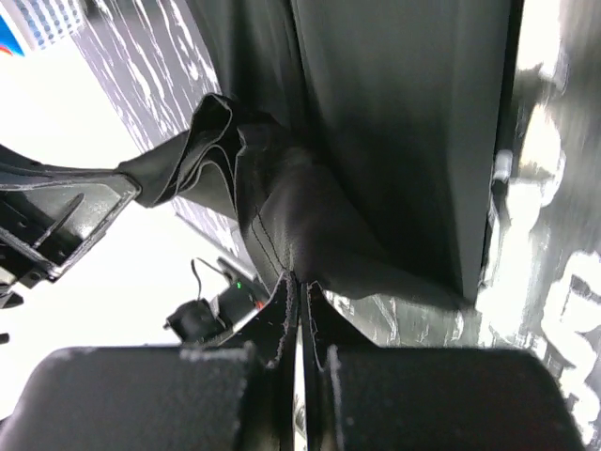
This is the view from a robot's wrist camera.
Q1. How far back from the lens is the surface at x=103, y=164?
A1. 70.4 centimeters

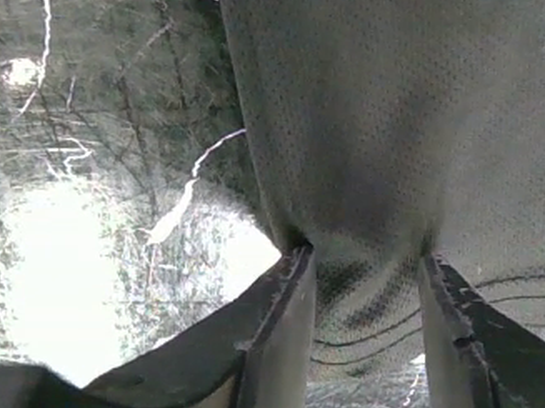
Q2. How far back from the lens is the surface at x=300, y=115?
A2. 12.7 centimeters

